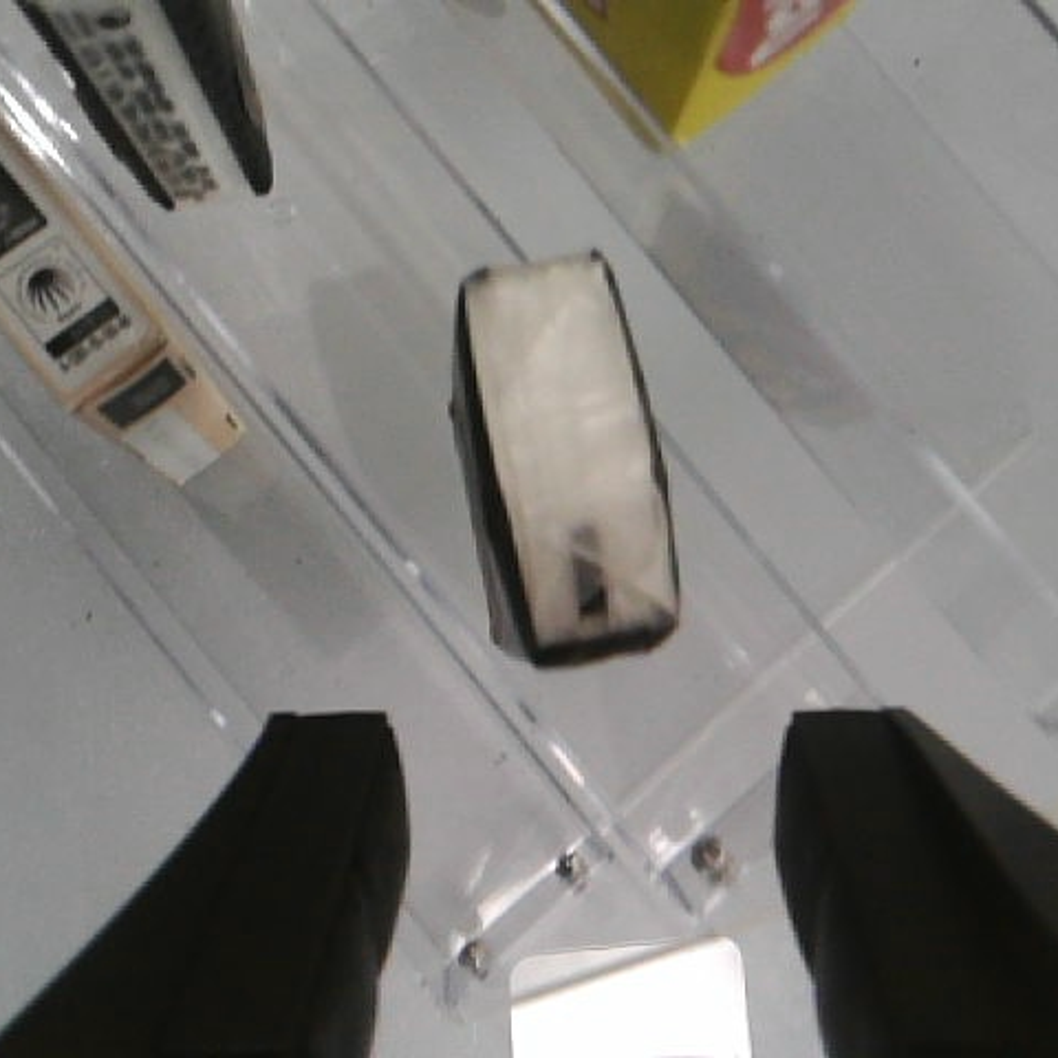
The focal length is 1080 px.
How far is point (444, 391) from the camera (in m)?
0.303
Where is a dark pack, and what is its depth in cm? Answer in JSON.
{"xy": [166, 91], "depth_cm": 18.2}
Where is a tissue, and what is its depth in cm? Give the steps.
Location: (563, 463)
Edge pixels: (527, 265), (598, 660)
Span in pixels = √((598 − 527)² + (660 − 265)²) = 401 px
True span ≈ 5.7 cm
Distance from the camera = focal length × true span / span in pixels = 1080 × 5.7 / 401 = 15.4 cm
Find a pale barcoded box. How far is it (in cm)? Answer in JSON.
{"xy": [56, 274], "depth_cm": 20.8}
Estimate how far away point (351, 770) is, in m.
0.104
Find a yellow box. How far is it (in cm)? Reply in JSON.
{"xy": [717, 54], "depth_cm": 14.6}
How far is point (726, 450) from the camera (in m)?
0.313
